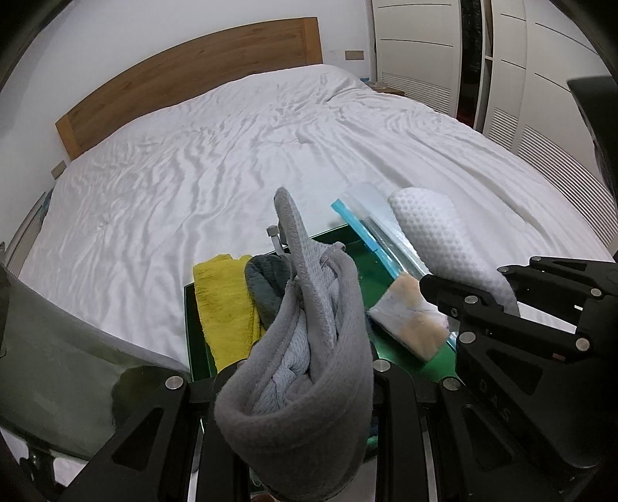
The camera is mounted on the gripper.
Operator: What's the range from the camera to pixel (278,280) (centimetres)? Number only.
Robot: 17.4
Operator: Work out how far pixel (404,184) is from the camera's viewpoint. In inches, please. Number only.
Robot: 13.2
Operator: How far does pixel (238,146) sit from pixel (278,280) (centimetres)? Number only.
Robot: 43.7
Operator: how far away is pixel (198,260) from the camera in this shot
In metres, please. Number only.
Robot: 0.275
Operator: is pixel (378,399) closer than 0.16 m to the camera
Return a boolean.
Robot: true
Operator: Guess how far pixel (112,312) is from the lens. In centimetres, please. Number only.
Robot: 23.5
